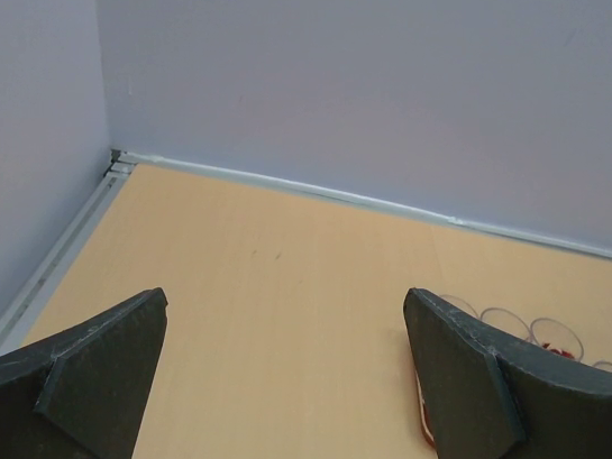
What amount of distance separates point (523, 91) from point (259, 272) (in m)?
0.470

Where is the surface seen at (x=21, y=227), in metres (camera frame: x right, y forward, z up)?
(-0.343, 0.524, 0.003)

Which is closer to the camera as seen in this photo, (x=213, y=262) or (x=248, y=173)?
(x=213, y=262)

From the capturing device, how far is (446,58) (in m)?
0.633

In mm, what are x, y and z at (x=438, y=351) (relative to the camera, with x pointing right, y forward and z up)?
(35, 116, -33)

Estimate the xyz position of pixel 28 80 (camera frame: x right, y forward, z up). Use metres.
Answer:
(-0.309, 0.489, 0.166)

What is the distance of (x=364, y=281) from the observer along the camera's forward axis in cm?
62.1

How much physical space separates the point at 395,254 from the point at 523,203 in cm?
28.4

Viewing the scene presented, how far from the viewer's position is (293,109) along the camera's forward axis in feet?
2.286

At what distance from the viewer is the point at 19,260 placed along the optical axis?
1.731ft

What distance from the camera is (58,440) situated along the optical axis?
83mm

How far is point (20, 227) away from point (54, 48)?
21.8 centimetres

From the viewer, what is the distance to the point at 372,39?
62.3cm

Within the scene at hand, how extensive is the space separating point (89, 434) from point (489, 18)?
2.187 feet

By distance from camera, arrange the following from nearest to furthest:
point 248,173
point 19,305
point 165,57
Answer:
point 19,305
point 165,57
point 248,173

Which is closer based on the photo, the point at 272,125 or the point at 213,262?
the point at 213,262

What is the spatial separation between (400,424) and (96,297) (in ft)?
1.225

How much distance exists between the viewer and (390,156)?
0.740 m

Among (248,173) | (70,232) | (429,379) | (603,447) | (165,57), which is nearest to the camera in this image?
(603,447)

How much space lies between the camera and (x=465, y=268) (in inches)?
27.13

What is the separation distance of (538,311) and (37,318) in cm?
66.6

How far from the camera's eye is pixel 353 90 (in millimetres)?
671

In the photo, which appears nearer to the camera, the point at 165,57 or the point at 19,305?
the point at 19,305
